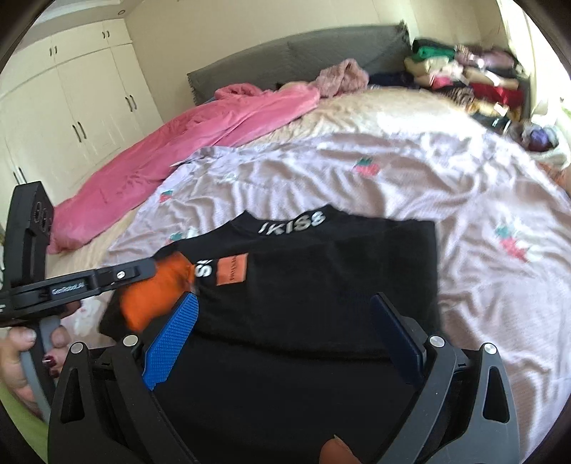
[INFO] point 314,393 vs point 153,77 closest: point 314,393
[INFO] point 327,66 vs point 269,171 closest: point 269,171
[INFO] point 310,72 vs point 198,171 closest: point 198,171
